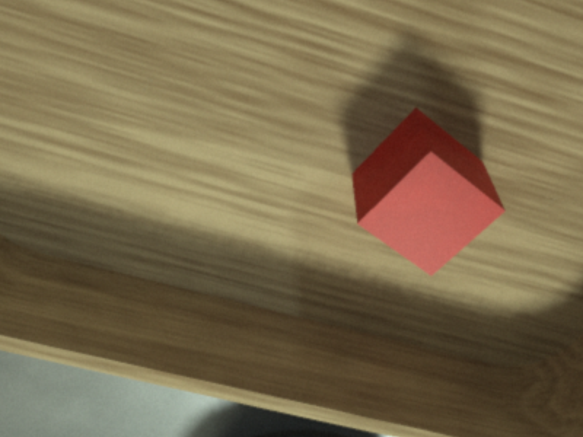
proximity winner the tray at (x=233, y=92) vs the spot at (x=210, y=399): the tray at (x=233, y=92)
distance the tray at (x=233, y=92) to the spot at (x=242, y=61): 0.9 centimeters
the spot at (x=436, y=195) distance from viewpoint: 17.7 centimeters
